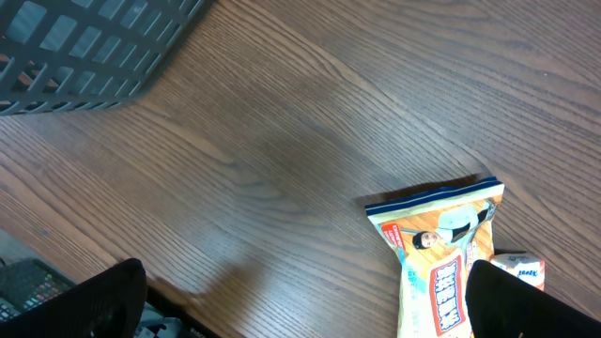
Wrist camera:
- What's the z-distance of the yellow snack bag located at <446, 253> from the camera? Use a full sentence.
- Measured from the camera, the yellow snack bag located at <446, 253> is 299 millimetres away.
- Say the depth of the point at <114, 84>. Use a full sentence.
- The range from the camera to the point at <114, 84> is 284 millimetres.
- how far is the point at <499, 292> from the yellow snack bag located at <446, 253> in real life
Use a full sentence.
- Measured in 3D, the distance from the yellow snack bag located at <446, 253> to the point at <499, 292> is 244 millimetres.
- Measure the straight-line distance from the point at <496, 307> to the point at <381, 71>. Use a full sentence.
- The segment joining the point at <496, 307> and the point at <381, 71> has a length of 294 millimetres.
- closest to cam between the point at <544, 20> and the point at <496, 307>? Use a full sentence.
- Out of the point at <544, 20> and the point at <496, 307>, closest to the camera is the point at <496, 307>.
